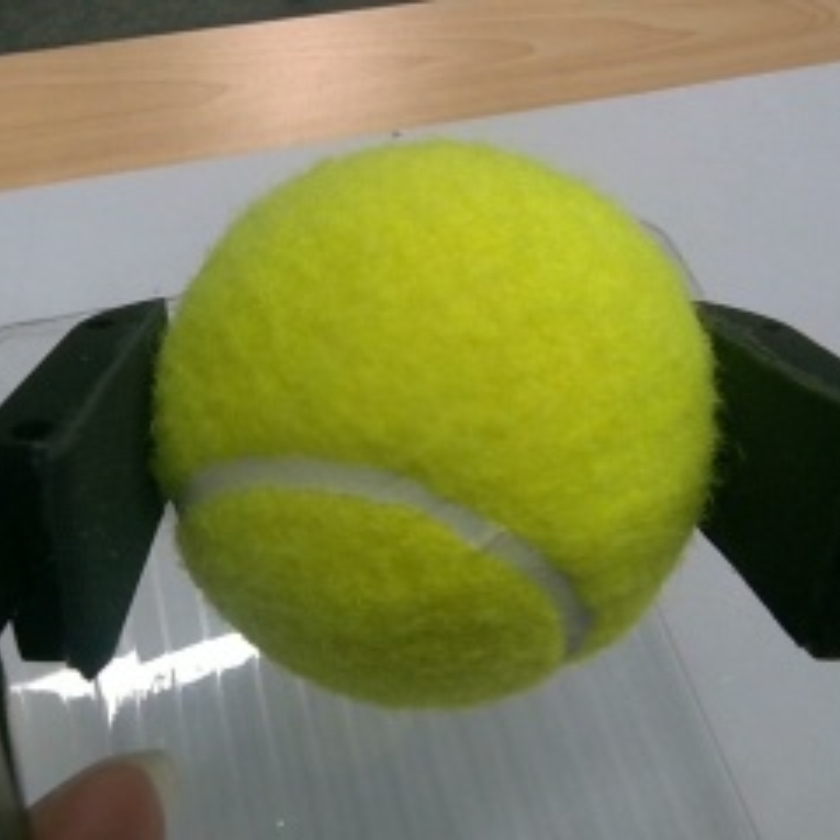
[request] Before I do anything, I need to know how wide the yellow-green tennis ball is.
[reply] 5.4 cm
